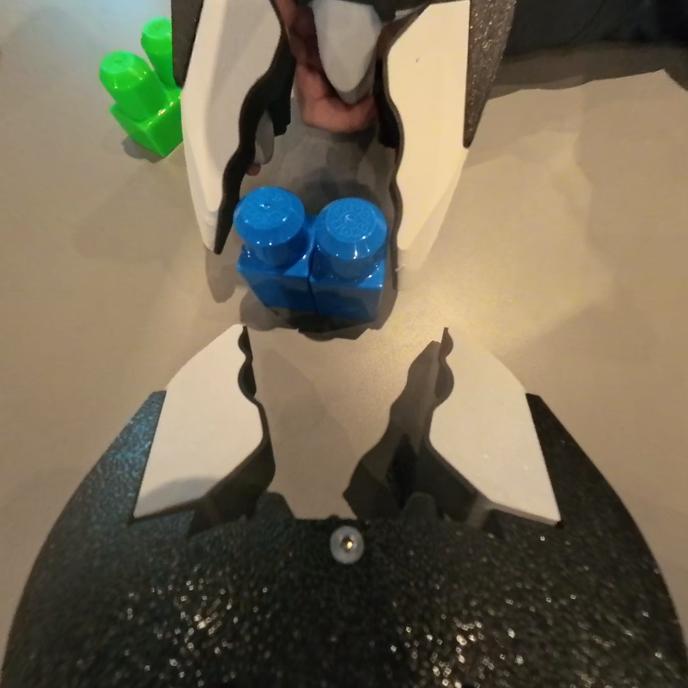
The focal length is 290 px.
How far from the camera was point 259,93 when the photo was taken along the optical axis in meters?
0.11

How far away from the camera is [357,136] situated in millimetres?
190

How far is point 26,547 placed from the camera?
0.422 feet

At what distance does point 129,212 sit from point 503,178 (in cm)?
23.2

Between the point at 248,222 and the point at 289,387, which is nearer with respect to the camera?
the point at 248,222

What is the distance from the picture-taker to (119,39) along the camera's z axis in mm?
221

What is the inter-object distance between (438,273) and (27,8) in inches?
15.42

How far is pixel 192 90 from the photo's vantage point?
104mm

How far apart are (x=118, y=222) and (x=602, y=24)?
1.097 ft

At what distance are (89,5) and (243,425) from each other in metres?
0.38

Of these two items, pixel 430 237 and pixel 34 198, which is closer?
pixel 430 237

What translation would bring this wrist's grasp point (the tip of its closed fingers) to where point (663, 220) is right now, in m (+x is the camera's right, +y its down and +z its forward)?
(0.184, -0.063, 0.024)

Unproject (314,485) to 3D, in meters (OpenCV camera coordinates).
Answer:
(-0.014, 0.066, 0.134)

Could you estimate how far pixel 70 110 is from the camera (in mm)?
202

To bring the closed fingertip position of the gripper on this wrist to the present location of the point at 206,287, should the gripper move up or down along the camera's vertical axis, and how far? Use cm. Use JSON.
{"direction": "up", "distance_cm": 2.3}

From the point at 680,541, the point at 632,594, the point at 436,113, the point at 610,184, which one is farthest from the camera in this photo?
the point at 610,184

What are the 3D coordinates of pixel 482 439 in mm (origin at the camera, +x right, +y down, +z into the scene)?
(35, 24, 73)

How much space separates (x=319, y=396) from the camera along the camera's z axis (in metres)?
0.14

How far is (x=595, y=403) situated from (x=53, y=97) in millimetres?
393

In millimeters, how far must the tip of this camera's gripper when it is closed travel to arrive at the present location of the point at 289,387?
42

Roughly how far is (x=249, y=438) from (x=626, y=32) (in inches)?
13.55

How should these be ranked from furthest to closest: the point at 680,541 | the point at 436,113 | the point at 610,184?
the point at 610,184
the point at 680,541
the point at 436,113

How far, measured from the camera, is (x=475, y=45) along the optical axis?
0.312 ft

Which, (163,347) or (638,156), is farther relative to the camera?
(638,156)

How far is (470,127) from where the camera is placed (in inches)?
4.01

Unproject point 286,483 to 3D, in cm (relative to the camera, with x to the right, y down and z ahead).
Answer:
(-2.7, 6.5, 13.4)

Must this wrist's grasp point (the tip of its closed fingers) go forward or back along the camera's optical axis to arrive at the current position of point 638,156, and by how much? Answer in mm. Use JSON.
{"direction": "forward", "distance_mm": 36}
